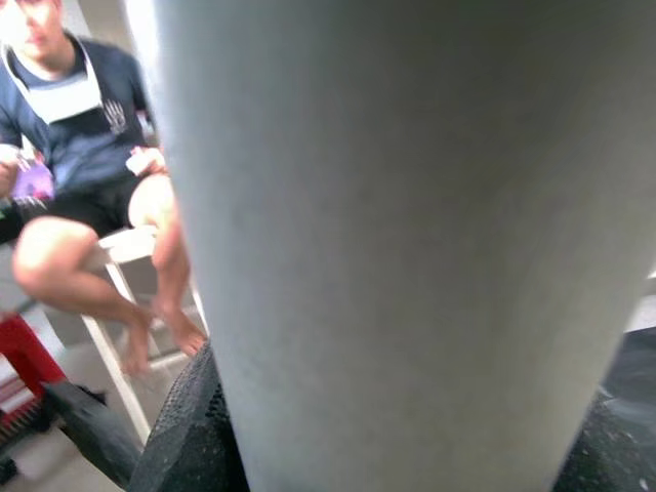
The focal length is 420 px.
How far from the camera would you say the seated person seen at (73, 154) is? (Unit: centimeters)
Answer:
Approx. 115.4 centimeters
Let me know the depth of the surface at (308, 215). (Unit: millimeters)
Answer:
Approx. 47 millimeters
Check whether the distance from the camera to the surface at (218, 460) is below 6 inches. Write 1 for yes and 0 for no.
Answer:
1
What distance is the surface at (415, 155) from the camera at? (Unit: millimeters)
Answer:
Approx. 43 millimeters
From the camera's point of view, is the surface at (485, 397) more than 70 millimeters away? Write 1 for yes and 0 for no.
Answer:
0
